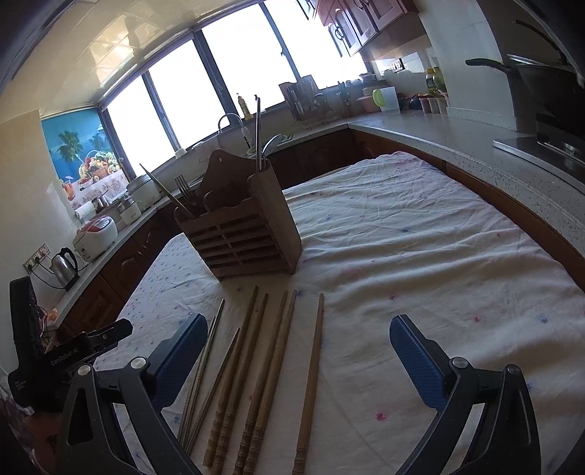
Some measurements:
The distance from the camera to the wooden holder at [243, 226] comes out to 0.274 m.
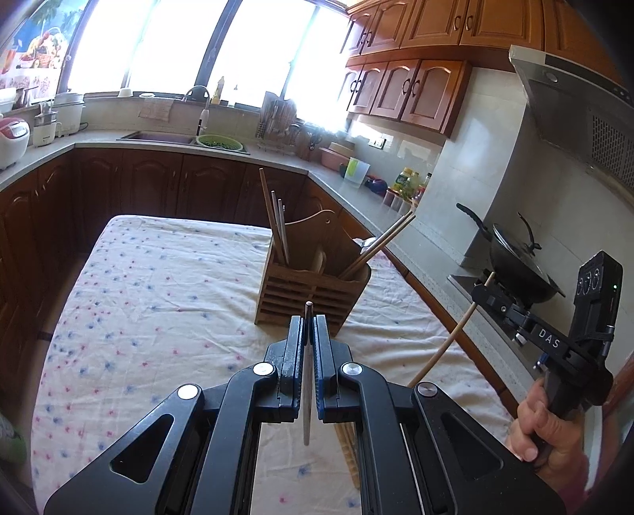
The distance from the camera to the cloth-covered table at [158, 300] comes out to 0.333 m.
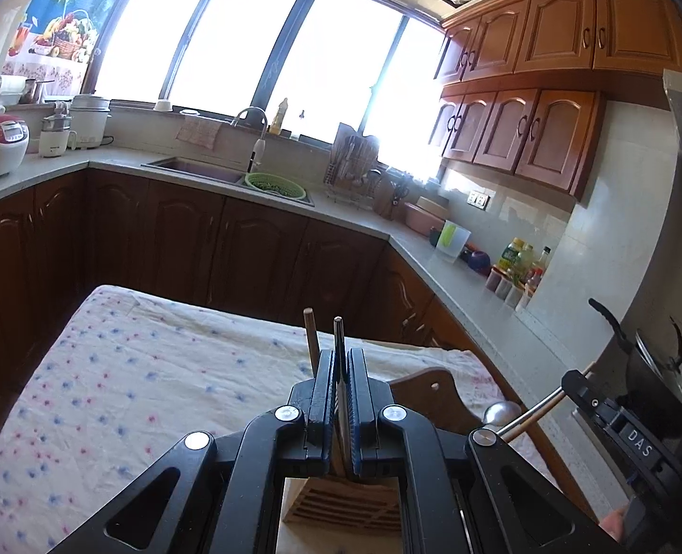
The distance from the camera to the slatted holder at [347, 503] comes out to 0.174 m.
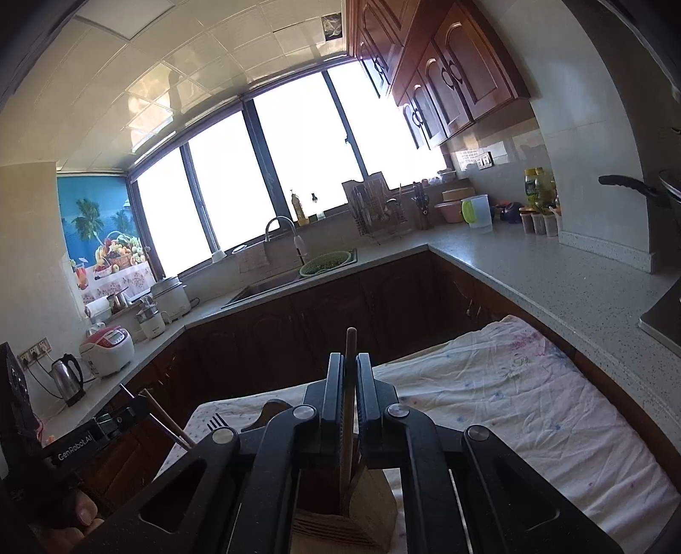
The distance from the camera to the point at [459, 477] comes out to 0.056 m.
